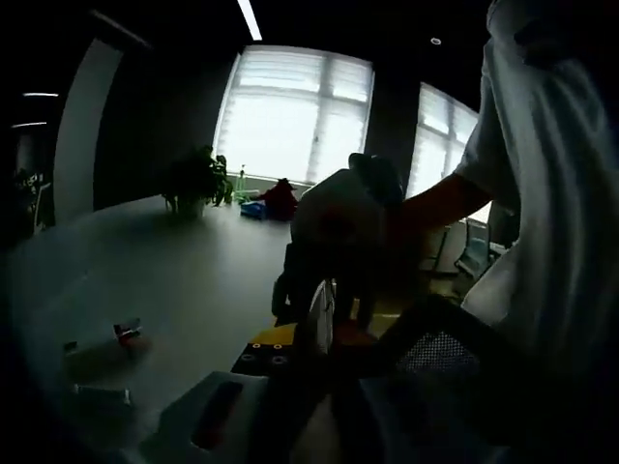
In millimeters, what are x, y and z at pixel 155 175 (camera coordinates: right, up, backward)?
(-2005, 714, -1945)

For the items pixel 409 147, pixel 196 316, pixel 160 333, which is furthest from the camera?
pixel 409 147

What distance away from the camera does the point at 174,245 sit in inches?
20.63

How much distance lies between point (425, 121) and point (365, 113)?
2.884ft

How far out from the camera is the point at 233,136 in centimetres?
215.5

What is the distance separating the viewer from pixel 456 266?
5.878ft

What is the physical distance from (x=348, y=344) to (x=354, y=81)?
281.8cm

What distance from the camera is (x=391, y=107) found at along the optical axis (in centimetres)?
210.6

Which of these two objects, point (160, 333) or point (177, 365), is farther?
point (160, 333)

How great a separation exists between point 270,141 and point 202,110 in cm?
98.0

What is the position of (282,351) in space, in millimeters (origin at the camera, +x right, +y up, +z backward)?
(-14, -54, -81)

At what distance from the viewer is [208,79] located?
1.776 meters

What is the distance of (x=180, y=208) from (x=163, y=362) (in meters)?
0.750

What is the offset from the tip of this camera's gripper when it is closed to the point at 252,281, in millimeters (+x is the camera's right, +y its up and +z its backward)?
(-138, -65, -324)

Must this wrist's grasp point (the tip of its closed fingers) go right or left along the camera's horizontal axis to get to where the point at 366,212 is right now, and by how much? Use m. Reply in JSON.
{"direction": "right", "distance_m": 0.039}

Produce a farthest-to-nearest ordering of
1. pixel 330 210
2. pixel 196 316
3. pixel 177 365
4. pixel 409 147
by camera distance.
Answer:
pixel 409 147 > pixel 196 316 > pixel 177 365 > pixel 330 210

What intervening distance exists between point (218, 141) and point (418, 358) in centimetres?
267.0

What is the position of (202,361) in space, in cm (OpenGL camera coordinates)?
(-15.3, -17.8, -21.0)

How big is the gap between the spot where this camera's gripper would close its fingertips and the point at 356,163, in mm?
123

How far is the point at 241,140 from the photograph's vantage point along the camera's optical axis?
2177 mm

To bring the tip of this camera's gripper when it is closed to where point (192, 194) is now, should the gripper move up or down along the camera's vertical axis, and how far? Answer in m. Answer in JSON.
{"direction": "up", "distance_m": 0.209}

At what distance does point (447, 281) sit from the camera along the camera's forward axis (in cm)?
246.9

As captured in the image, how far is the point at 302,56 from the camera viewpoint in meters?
1.912

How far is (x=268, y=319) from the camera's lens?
33.7 centimetres

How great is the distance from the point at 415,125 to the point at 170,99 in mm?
3188

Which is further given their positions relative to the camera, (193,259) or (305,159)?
(305,159)

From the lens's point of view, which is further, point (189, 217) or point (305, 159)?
point (305, 159)
